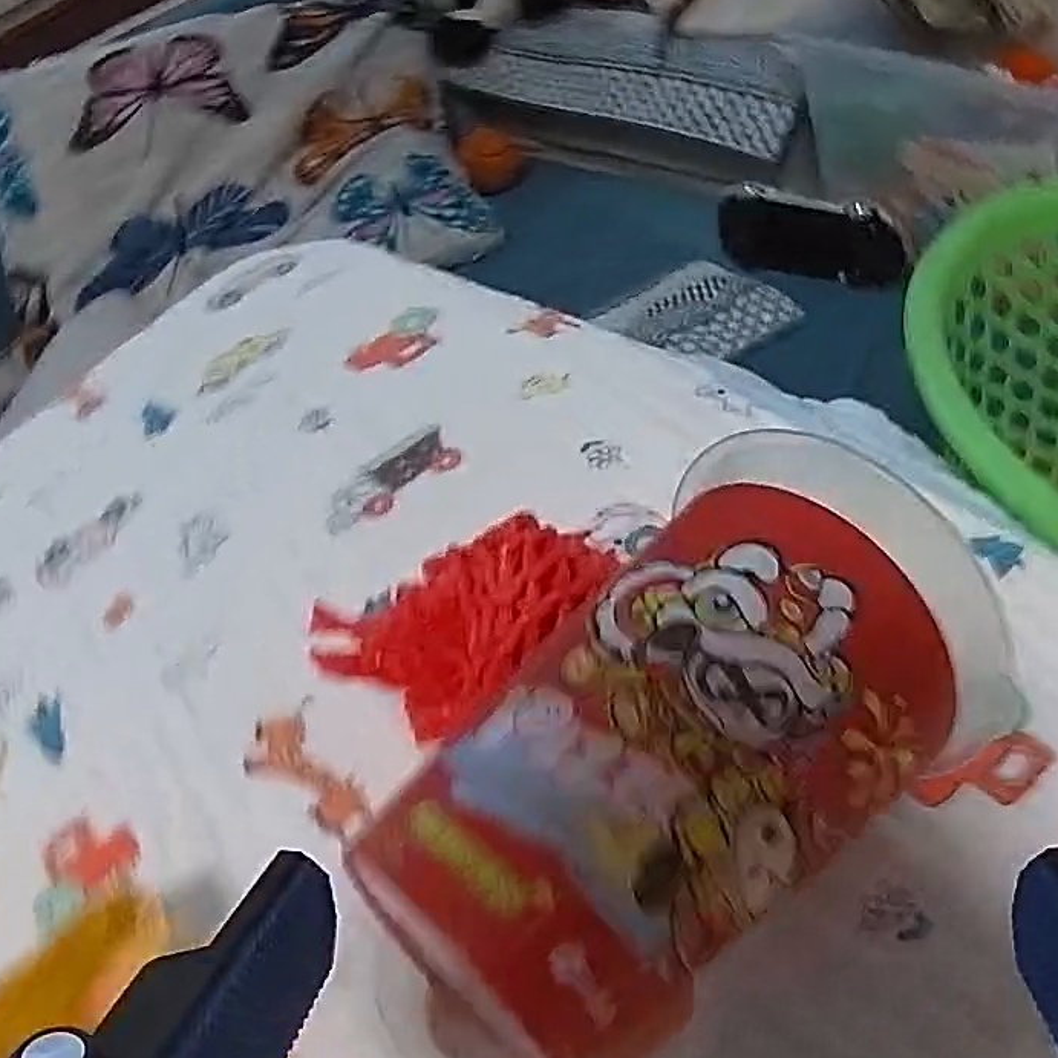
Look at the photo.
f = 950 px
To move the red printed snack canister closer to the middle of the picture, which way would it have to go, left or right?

Left

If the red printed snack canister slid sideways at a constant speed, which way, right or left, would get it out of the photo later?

Left

